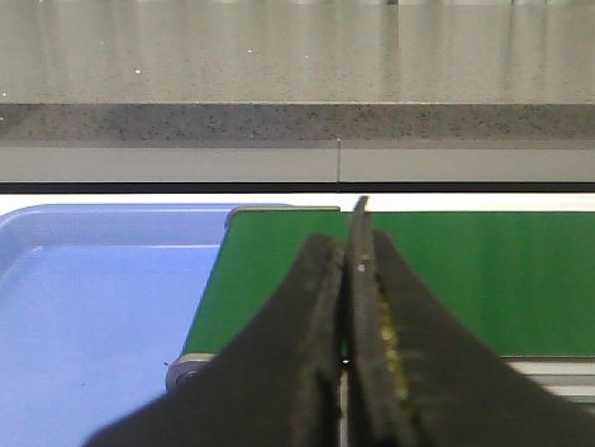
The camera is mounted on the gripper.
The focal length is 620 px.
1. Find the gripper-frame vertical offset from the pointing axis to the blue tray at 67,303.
down 20 centimeters
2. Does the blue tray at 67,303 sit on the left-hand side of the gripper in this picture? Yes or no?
yes
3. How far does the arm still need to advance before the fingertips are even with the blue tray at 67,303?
28 centimeters
